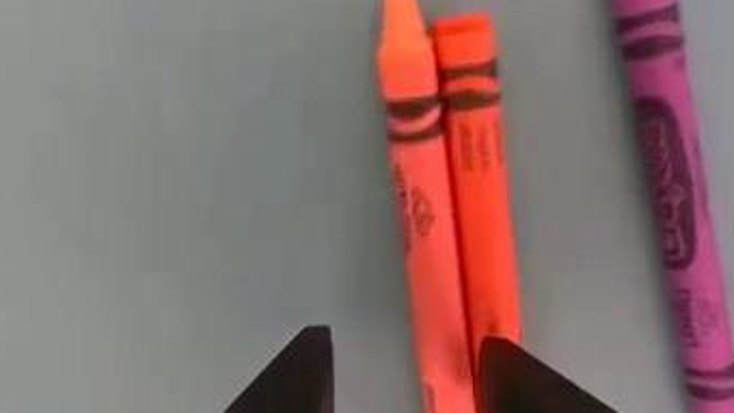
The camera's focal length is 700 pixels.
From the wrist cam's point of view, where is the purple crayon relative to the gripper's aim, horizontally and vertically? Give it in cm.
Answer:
4.0 centimeters right and 2.6 centimeters up
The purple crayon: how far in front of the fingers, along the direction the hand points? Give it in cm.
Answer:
~0.6 centimeters
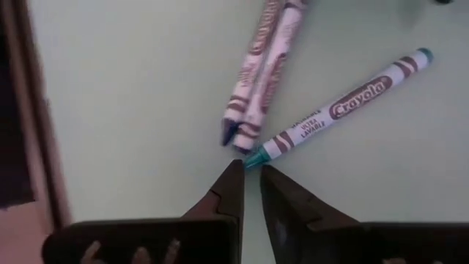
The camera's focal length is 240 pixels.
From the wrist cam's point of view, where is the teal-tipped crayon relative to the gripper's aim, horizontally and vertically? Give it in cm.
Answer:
3.3 centimeters right and 3.0 centimeters up
